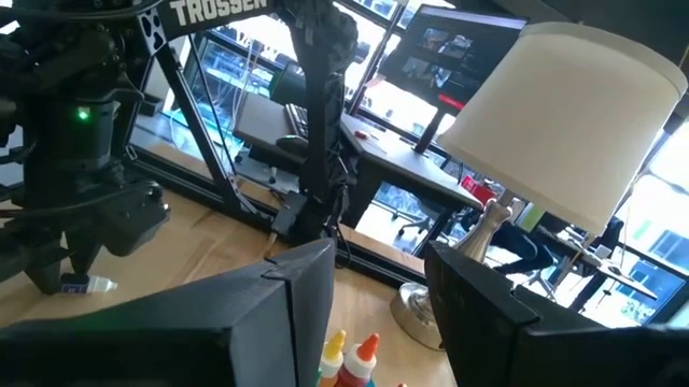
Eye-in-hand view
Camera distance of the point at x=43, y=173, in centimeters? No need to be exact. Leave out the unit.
27

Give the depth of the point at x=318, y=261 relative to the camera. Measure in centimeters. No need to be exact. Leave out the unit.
9

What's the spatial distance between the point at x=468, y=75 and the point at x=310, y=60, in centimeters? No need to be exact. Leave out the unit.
74

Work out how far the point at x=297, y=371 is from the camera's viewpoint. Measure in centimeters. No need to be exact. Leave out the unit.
6

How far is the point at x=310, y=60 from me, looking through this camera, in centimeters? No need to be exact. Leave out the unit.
43

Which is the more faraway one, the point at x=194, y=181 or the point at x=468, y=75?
point at x=468, y=75

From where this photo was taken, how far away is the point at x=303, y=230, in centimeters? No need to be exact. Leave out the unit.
63

